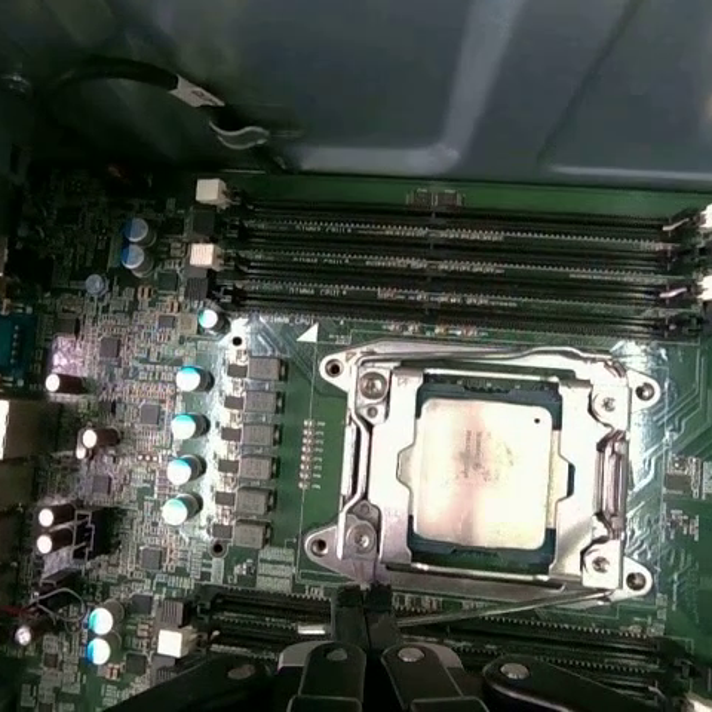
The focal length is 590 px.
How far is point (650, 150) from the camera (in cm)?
16.2
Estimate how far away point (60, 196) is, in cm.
20.1
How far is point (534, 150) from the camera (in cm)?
16.7
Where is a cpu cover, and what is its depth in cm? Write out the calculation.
Position in the image: (392, 462)
Edge pixels: (342, 464), (627, 478)
Size in the image = √((627 - 342)² + (478 - 464)²) = 285 px
Actual size ≈ 8.3 cm
Depth = focal length × actual size / size in the image = 590 × 8.3 / 285 = 17.2 cm
